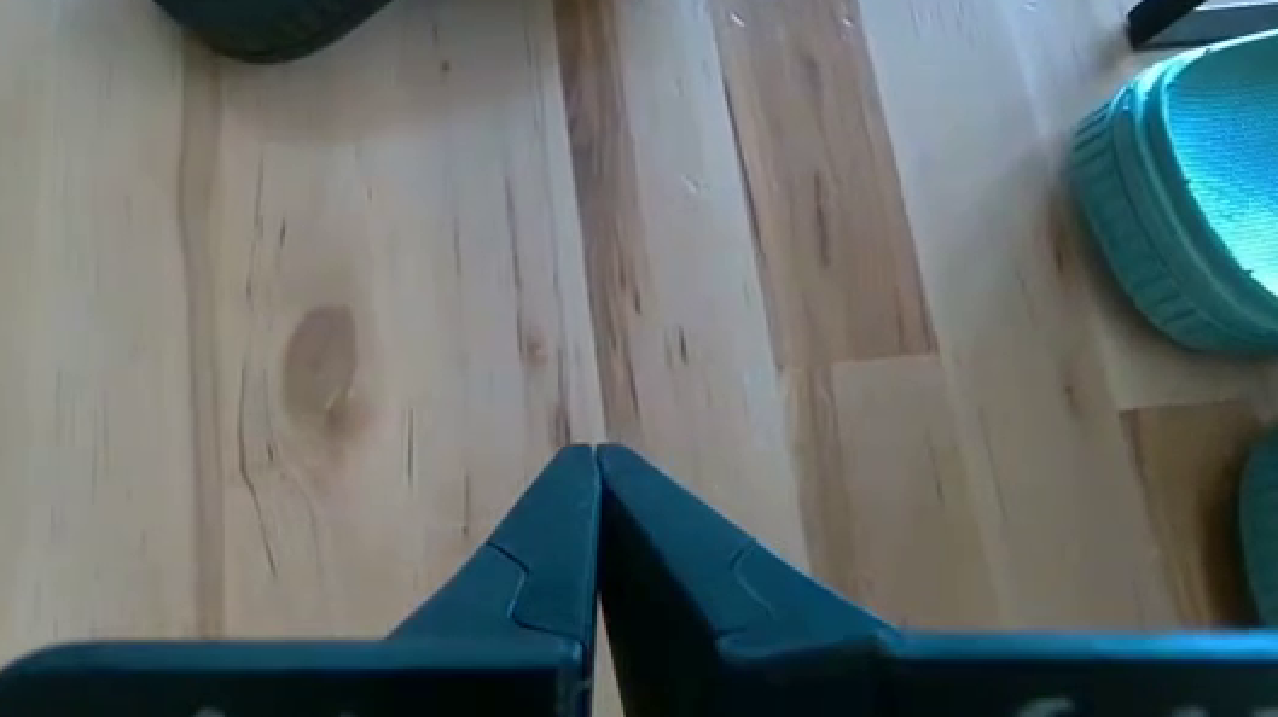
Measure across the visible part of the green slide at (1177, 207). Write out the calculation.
Actual size ~ 7.1 cm
Endpoints: (1177, 56), (1177, 341)
Apparent size = 341 - 56 = 285 px
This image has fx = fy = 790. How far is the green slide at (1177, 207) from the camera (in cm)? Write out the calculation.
Distance = focal length * actual size / apparent size = 790 * 7.1 / 285 = 19.7 cm
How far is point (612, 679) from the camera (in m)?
0.173
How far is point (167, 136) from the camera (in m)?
0.196
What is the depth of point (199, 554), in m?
0.172
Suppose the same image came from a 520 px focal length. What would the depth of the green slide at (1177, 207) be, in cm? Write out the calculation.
Distance = focal length * actual size / apparent size = 520 * 7.1 / 285 = 13.0 cm
